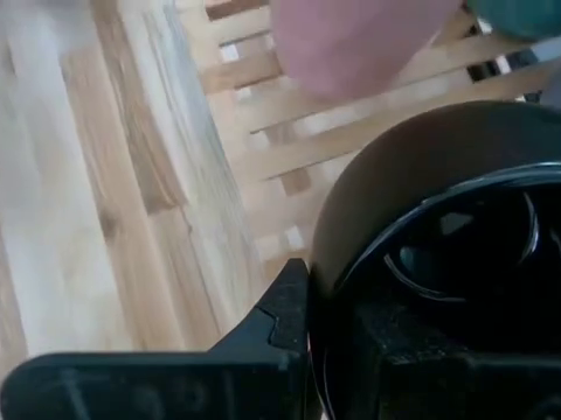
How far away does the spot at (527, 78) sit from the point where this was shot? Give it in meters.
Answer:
0.211m.
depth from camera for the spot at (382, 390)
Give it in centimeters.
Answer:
6.5cm.
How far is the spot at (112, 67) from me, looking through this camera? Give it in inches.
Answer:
14.9in.
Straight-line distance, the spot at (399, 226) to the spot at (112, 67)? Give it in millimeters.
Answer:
385mm.
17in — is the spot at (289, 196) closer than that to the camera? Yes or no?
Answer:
Yes.
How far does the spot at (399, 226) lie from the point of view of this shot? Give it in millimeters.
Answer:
79mm.
